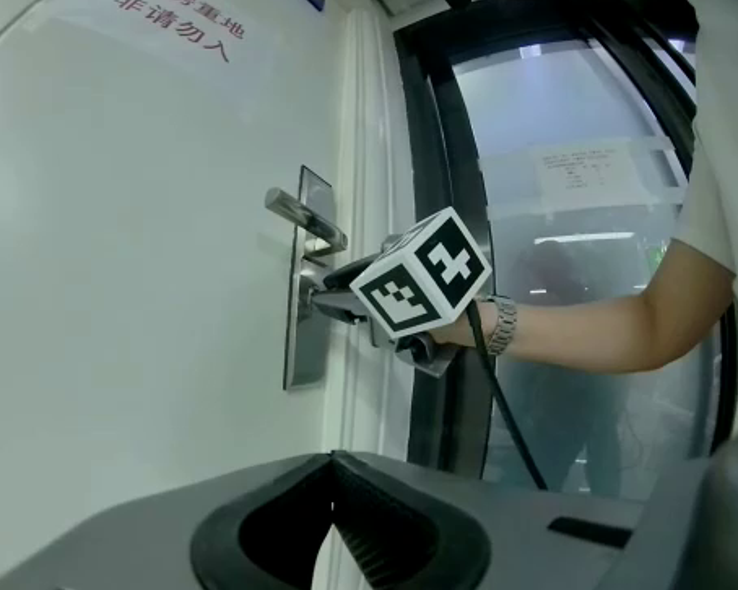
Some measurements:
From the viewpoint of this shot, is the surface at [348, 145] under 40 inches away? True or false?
True.
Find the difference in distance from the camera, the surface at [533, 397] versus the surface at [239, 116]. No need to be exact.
Depth-wise, the surface at [533, 397] exceeds the surface at [239, 116] by 12 inches.
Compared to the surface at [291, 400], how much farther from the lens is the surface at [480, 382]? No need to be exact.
Relative to the camera, the surface at [480, 382] is deeper than the surface at [291, 400] by 13 inches.
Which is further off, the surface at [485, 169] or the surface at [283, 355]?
Of the two, the surface at [485, 169] and the surface at [283, 355], the farther is the surface at [485, 169].
